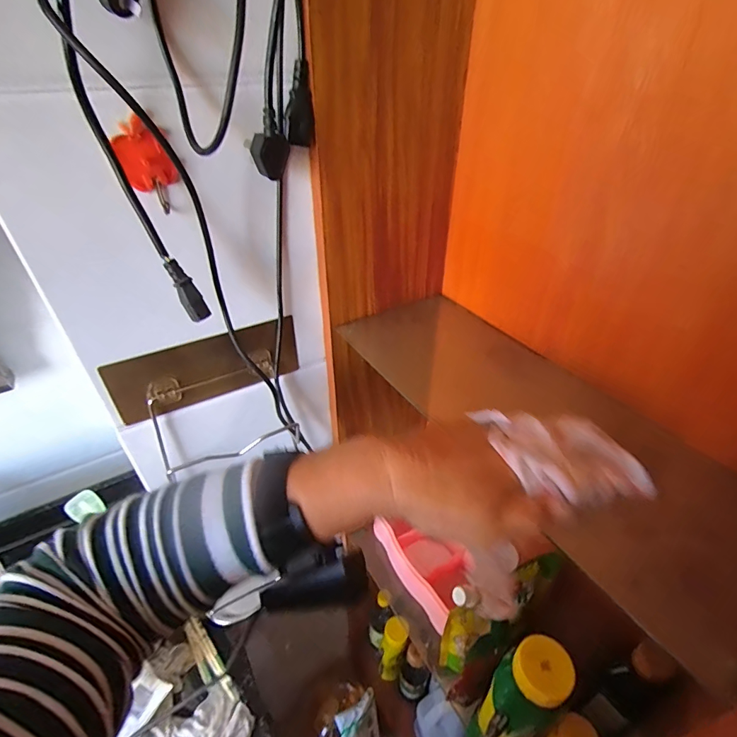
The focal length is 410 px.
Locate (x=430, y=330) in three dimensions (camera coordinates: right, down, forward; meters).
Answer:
(0.081, -0.049, 0.536)

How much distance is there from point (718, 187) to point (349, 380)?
0.390 meters

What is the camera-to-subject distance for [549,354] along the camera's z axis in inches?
16.81

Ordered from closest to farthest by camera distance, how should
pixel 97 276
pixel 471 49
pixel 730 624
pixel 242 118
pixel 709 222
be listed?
1. pixel 730 624
2. pixel 709 222
3. pixel 242 118
4. pixel 471 49
5. pixel 97 276

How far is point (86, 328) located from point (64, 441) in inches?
12.25

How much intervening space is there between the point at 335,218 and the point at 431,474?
0.904 feet

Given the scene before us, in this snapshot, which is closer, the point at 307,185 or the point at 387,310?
the point at 307,185

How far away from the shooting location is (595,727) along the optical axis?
1.406ft

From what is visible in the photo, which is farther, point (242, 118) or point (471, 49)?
point (471, 49)

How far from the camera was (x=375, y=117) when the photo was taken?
37.8cm

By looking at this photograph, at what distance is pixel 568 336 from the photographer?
0.403 meters

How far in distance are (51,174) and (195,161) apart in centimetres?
10.4

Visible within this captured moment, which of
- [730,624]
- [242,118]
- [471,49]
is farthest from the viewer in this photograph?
[471,49]

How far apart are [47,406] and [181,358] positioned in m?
0.369

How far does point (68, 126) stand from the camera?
0.294 metres

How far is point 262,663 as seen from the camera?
3.615 ft

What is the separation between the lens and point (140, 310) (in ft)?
1.704

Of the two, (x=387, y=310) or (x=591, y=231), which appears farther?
(x=387, y=310)

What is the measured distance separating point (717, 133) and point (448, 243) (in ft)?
0.877

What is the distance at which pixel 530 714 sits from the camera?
1.315ft

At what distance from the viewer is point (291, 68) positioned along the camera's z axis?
1.092 ft

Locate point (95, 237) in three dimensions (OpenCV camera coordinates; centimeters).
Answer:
(-26.3, -12.6, 39.6)

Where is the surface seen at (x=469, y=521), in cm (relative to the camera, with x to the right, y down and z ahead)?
(6.0, 9.1, 24.3)
